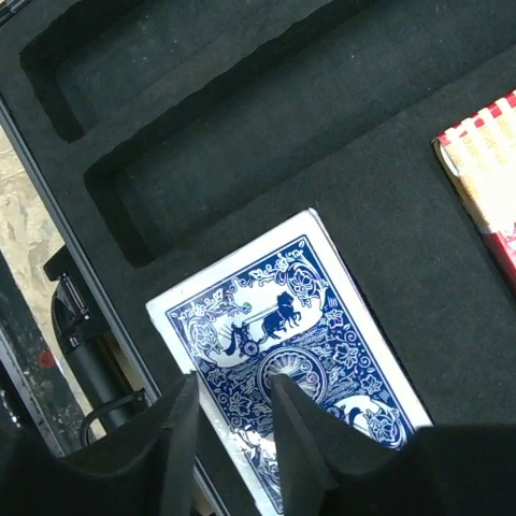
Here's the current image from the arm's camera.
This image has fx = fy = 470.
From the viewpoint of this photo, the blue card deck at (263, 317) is 6 inches away.
